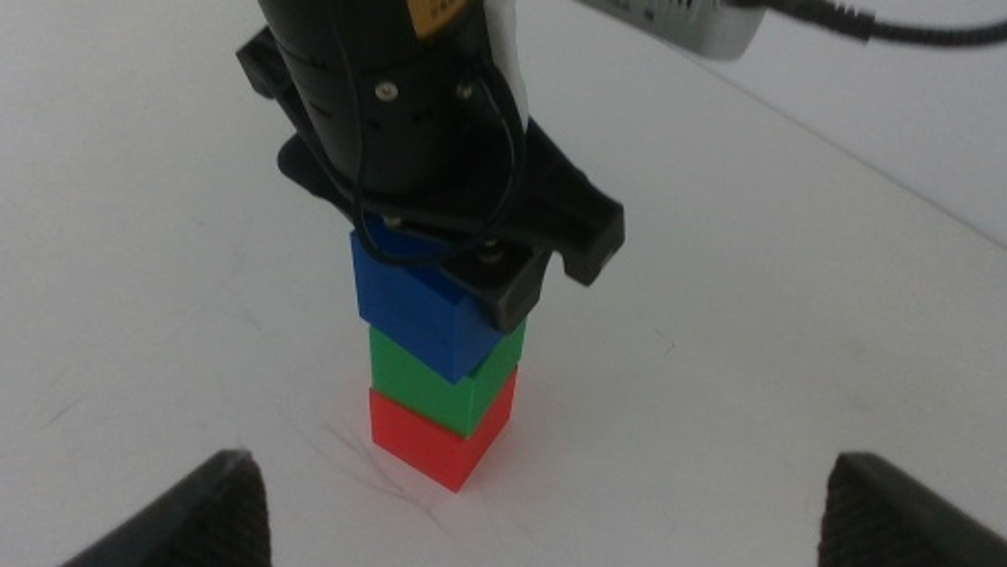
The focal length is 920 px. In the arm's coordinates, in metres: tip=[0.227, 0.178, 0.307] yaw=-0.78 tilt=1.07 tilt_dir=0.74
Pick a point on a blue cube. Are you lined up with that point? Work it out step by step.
Blue cube: at (431, 311)
Going straight down, the gripper lands: below the image
Error right in the image ≈ -0.018 m
Error up in the image ≈ 0.151 m
Image right, in the arm's axes = (cos(yaw), sin(yaw)) = (cos(-0.78), sin(-0.78)) = (0.711, -0.703)
Image up, in the arm's axes = (-sin(yaw), cos(yaw)) = (0.703, 0.711)
Move = error right × image right + error up × image up = -0.018 × (0.711, -0.703) + 0.151 × (0.703, 0.711) = (0.093, 0.120) m
New position = tip + move = (0.227, 0.178) + (0.093, 0.120) = (0.320, 0.298) m
Distance to move = √(0.093² + 0.120²) = 0.152 m
Lined up (within 0.02 m)? 0.152 ≥ 0.02, so no
